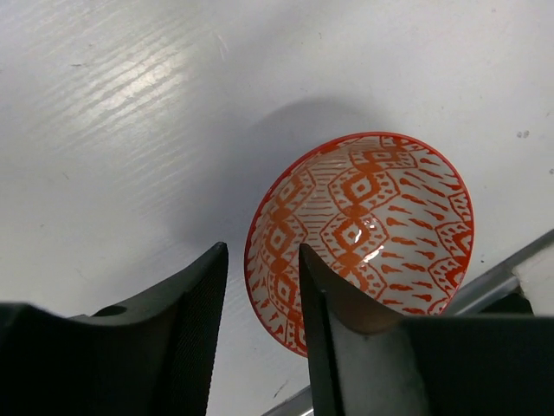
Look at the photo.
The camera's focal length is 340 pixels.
**From the camera, how far is the point at (181, 272)? Give it in inches.**
Roughly 4.2 inches.

**I want to know how far the point at (306, 122) is from the camera. Give it in inches.**
Its depth is about 7.5 inches.

**Can you tell how much farther the camera is from the point at (250, 359) than from the point at (63, 270)? Give it in inches.**
By about 1.7 inches.

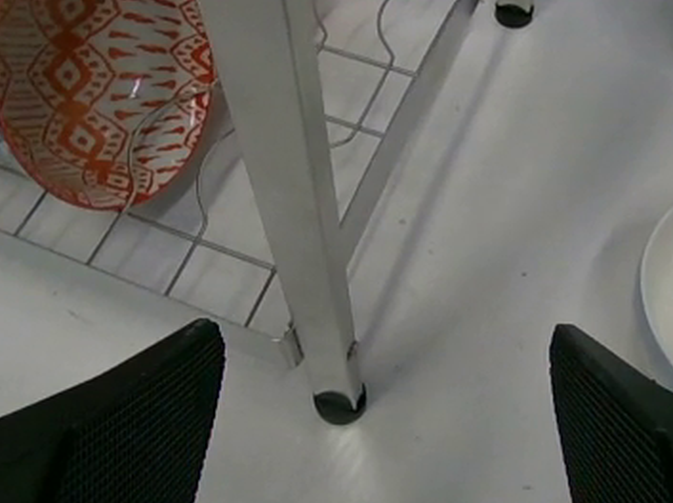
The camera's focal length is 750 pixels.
**From the camera, how far is the point at (101, 77)? Give it in inches.**
Roughly 14.4 inches.

**I want to know how far the point at (332, 439) is from the camera. Give it in inches.**
Its depth is about 12.9 inches.

**Can you tell how much farther the camera is from the point at (365, 128) than from the point at (576, 446)? Give it in inches.**
By about 11.1 inches.

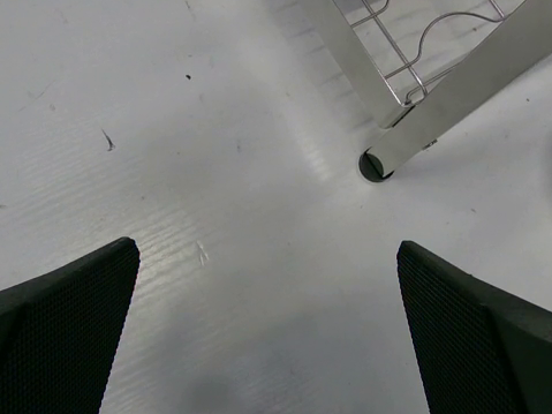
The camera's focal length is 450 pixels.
**From the camera, how far is the point at (218, 324)? Give it in inches.**
Roughly 10.4 inches.

**I want to know how far the point at (135, 272) is from the camera. Give it in inches.**
Its depth is about 5.9 inches.

